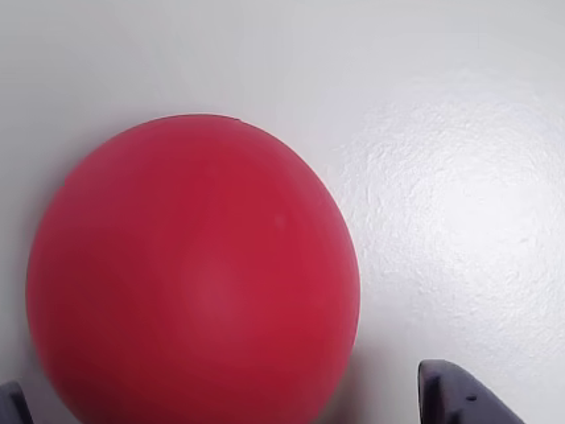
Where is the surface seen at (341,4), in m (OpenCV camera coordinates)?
(0.013, -0.048, 0.162)

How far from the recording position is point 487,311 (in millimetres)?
154

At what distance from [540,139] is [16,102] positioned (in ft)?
0.417

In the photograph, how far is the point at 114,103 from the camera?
16.5 cm

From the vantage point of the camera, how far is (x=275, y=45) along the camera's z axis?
16.3 cm

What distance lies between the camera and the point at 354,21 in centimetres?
16.1

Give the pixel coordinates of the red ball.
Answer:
(193, 288)

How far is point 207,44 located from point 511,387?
105mm

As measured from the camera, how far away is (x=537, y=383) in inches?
5.96

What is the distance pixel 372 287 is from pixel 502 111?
0.049 m

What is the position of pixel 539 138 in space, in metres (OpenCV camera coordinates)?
(0.057, -0.017, 0.155)

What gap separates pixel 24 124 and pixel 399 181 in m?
0.093

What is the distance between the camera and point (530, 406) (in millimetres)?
151

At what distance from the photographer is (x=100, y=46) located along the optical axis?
0.167 meters

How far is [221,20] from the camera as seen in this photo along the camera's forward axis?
164mm
